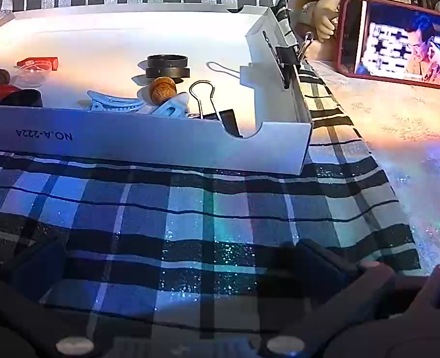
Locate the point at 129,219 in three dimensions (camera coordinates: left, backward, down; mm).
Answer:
(43, -170, 20)

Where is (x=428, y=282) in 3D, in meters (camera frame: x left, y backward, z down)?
(-0.054, -0.079, 0.027)

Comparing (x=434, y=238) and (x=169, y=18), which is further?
(x=169, y=18)

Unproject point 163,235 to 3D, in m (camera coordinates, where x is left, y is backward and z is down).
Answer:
(0.026, -0.165, 0.026)

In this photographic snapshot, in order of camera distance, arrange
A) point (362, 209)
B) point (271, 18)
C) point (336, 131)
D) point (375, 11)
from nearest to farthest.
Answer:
point (362, 209) < point (336, 131) < point (375, 11) < point (271, 18)

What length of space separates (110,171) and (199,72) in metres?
0.139

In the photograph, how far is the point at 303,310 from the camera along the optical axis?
0.141m

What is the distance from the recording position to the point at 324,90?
0.913 feet

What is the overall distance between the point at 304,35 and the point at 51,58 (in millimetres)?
264

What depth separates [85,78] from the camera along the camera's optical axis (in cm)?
27.7

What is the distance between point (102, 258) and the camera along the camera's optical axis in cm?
15.0

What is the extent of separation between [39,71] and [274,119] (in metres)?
0.211

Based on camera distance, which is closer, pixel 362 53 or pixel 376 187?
pixel 376 187

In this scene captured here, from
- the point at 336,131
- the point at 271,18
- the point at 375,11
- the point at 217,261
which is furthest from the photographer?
the point at 271,18

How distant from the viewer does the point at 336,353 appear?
0.055 metres

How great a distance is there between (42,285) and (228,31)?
328 millimetres

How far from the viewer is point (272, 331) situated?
13.4 centimetres

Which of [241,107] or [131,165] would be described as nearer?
[131,165]

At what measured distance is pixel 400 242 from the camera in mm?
154

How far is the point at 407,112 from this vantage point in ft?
0.907

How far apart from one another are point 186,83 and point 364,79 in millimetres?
177

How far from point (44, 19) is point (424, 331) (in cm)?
44.1

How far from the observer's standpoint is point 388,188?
185 millimetres
